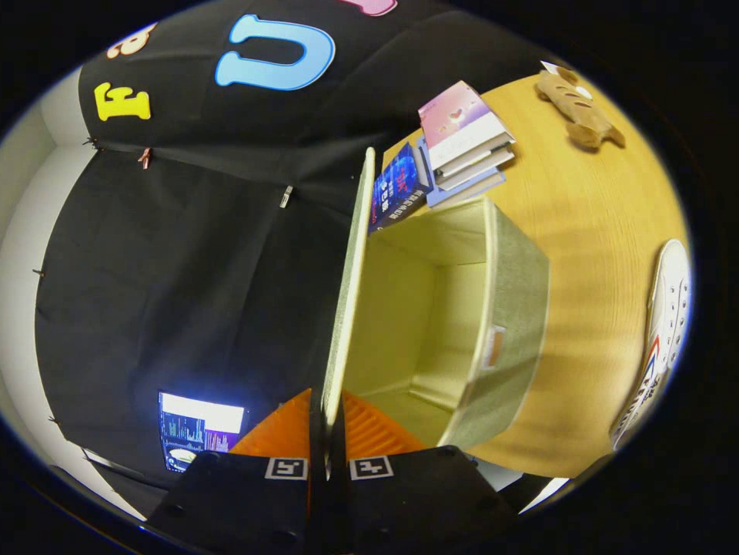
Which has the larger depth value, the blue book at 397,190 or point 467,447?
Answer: blue book at 397,190
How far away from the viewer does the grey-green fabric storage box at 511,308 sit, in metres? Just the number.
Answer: 0.193
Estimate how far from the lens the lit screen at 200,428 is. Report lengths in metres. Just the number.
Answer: 0.615
